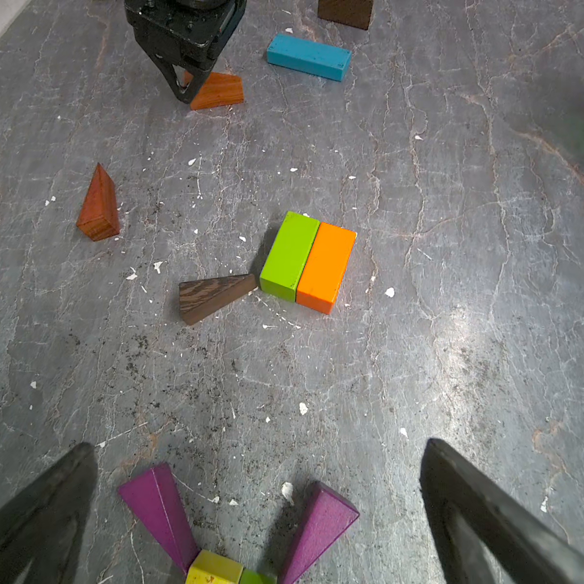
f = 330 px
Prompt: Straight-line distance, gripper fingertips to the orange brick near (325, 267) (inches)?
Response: 6.8 inches

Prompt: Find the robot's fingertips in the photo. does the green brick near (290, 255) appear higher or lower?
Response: higher

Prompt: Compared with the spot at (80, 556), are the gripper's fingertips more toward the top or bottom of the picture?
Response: top

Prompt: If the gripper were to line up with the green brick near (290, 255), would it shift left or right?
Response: right

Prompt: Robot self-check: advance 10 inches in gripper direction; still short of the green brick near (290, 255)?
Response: no

